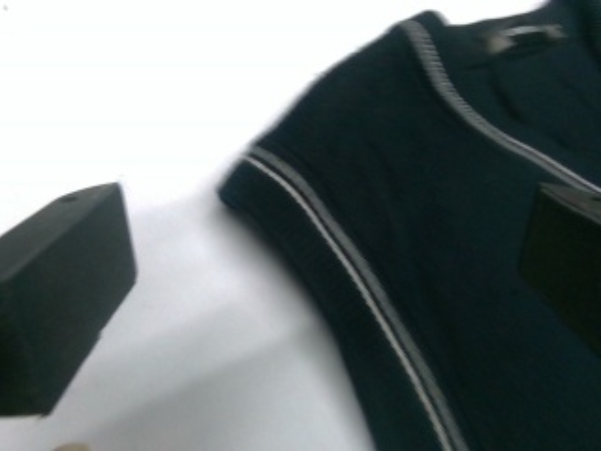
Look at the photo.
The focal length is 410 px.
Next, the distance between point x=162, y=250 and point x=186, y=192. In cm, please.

2.3

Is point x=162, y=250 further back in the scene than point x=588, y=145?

nope

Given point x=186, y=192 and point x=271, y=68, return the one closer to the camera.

point x=186, y=192

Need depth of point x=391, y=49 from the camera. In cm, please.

20.2

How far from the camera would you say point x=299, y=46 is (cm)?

19.5

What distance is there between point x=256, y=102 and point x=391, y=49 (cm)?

7.9

